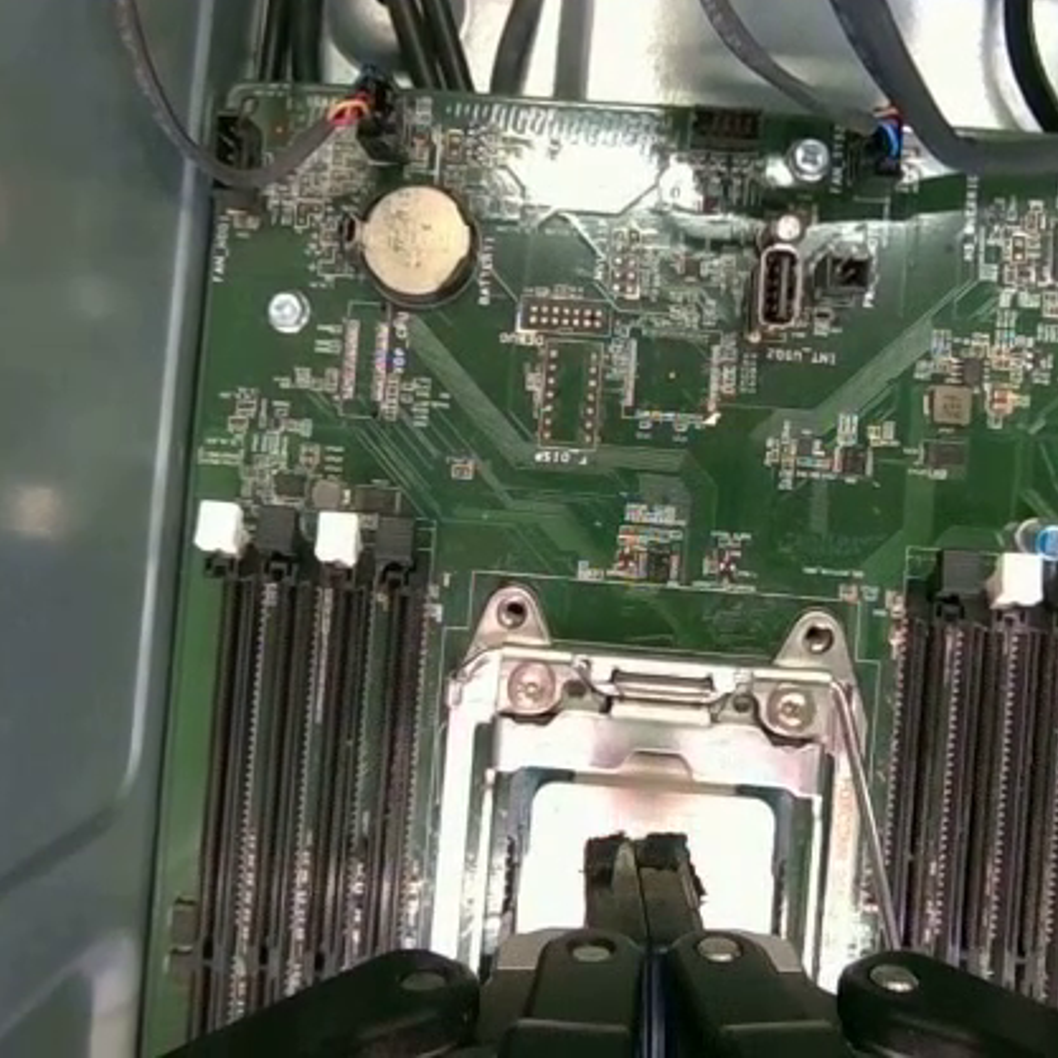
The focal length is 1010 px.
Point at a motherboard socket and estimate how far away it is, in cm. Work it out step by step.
Position in the image: (643, 716)
Endpoints: (442, 771), (872, 805)
Span in pixels = sqrt((872 - 442)^2 + (805 - 771)^2) = 431 px
Physical span ≈ 7.8 cm
Depth = focal length * physical span / span in pixels = 1010 * 7.8 / 431 = 18.3 cm
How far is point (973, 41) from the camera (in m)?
0.200
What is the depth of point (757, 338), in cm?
18.6
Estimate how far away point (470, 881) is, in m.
0.182
